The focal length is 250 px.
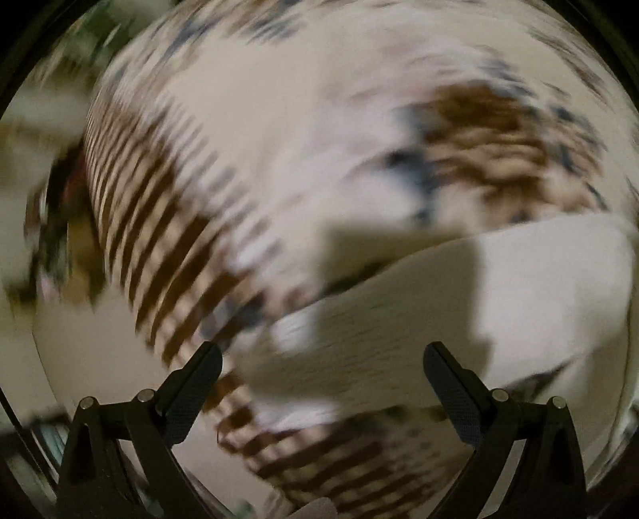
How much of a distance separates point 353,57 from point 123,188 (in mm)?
243

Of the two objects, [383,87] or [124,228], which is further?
[124,228]

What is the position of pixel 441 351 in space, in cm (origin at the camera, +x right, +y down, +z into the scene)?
(5.1, 3.7, 9.3)

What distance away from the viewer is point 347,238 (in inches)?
5.70

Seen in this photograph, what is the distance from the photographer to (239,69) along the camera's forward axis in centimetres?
15.4

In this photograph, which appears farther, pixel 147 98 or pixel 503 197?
pixel 147 98

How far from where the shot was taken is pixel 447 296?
0.14 metres

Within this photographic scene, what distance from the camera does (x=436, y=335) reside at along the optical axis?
5.50 inches

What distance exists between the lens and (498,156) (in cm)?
14.0

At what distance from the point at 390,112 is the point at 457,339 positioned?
0.16m

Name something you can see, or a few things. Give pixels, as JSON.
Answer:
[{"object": "floor", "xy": [80, 339]}]

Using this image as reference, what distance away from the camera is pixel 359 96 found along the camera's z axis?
0.477 feet

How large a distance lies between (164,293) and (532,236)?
28.9cm

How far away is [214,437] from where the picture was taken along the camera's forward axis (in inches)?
5.95

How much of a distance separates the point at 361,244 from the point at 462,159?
9.8 centimetres

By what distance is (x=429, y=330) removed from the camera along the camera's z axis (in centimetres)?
14.0

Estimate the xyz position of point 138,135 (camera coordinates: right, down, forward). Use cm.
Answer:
(-18.8, -13.4, 16.9)
